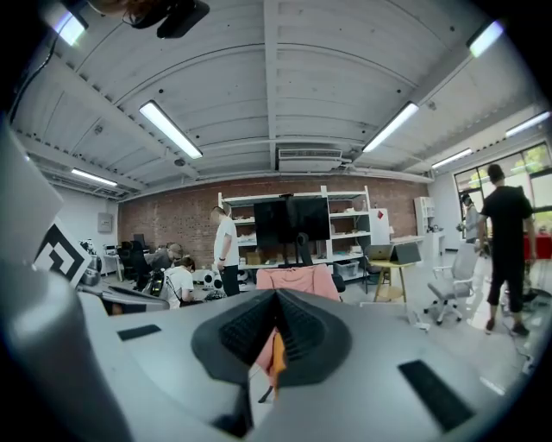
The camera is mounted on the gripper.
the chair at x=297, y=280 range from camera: 1.1 m
